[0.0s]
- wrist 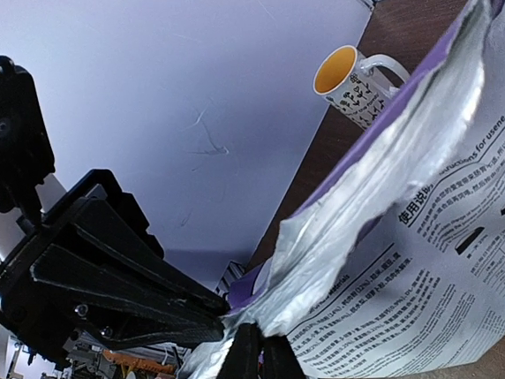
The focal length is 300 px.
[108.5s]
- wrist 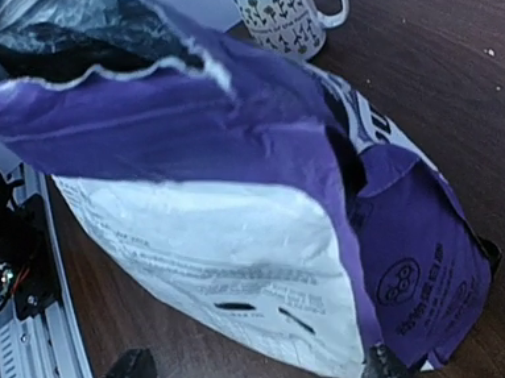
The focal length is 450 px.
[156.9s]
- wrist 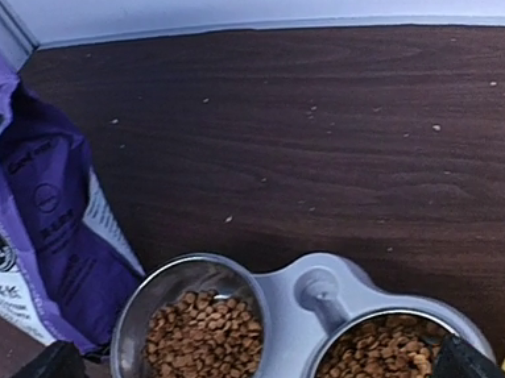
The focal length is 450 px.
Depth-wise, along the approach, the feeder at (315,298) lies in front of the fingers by 6.9 in.
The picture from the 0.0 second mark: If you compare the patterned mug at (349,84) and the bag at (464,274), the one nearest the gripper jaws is the bag.
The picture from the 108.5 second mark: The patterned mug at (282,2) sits 17.3 in from the gripper's fingertips.
